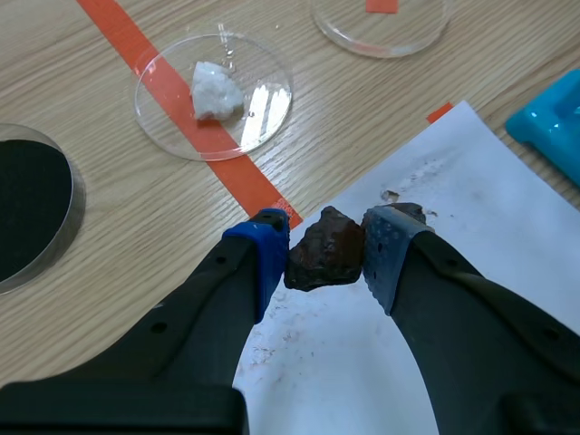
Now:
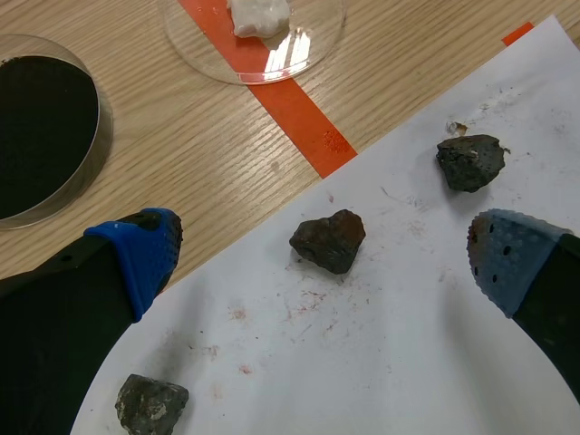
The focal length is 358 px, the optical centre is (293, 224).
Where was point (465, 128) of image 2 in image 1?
[397, 195]
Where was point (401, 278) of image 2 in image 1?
[343, 332]
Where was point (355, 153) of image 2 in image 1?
[301, 220]
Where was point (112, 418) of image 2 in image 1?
out of view
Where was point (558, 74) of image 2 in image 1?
[473, 147]
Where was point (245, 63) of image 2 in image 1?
[204, 142]
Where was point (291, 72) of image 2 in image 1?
[245, 150]
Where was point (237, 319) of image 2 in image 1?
hidden
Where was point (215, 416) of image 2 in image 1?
out of view
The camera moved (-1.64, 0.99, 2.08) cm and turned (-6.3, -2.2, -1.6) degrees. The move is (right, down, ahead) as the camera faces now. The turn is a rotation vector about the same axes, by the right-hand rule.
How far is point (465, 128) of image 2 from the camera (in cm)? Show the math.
Match in image 1: (397, 195)
Lens distortion: small
Corrected for the turn = (397, 195) rotated by (6.3, 2.2, 1.6) degrees = (415, 157)
Disparity in x = 415 - 465 = -50 px
Pixels from centre = 415 - 293 = 122 px
Depth = (focal length × move right - pixels from centre × move ahead) / disparity = (358 × (-1.64) - 122 × 2.08) / (-50) = (-587.12 - 253.76) / (-50) = -840.88 / (-50) = 16.8 cm
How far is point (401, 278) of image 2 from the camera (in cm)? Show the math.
Match in image 1: (343, 332)
Lens distortion: small
Corrected for the turn = (343, 332) rotated by (6.3, 2.2, 1.6) degrees = (353, 292)
Disparity in x = 353 - 401 = -48 px
Pixels from centre = 353 - 293 = 60 px
Depth = (focal length × move right - pixels from centre × move ahead) / disparity = (358 × (-1.64) - 60 × 2.08) / (-48) = (-587.12 - 124.8) / (-48) = -711.92 / (-48) = 14.8 cm
